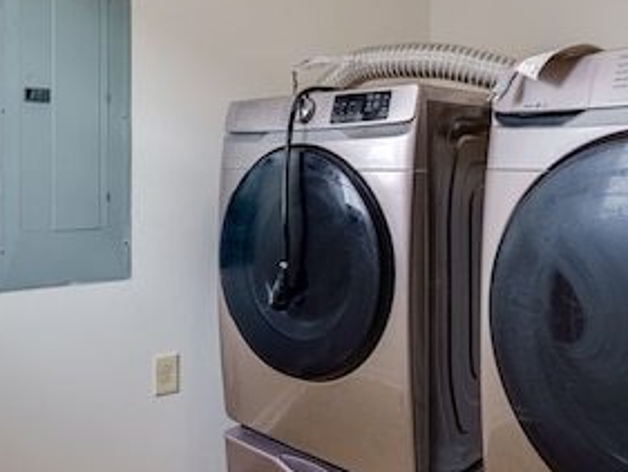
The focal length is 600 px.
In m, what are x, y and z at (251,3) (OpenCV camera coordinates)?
(-0.21, -0.78, 1.89)

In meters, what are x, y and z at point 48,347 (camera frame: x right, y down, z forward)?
(-0.72, 0.29, 1.66)

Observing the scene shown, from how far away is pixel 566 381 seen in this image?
3.10 feet

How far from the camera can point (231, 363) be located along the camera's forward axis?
165cm

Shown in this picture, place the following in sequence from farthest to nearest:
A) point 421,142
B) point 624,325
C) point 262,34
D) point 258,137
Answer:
point 262,34 → point 258,137 → point 421,142 → point 624,325

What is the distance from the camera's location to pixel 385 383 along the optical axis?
1.28 meters

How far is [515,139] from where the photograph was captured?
998 mm

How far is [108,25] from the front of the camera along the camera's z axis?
162cm

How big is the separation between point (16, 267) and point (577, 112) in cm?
139

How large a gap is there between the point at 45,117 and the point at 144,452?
1013 mm

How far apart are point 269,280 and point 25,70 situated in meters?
0.85

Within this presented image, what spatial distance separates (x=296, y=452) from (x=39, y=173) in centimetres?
99

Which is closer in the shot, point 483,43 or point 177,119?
point 177,119

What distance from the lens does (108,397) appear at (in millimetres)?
1767

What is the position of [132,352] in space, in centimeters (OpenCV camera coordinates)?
(-53, 33, 179)

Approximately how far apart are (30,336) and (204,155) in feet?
2.30

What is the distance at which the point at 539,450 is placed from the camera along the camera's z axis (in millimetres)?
1001

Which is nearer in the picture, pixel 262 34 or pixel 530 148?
pixel 530 148

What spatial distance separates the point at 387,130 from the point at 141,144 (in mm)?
832

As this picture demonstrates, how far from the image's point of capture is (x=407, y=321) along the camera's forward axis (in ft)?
4.03

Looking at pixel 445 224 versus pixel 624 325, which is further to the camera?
pixel 445 224

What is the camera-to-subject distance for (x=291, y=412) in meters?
1.50

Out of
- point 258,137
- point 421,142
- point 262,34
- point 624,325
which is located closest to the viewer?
point 624,325
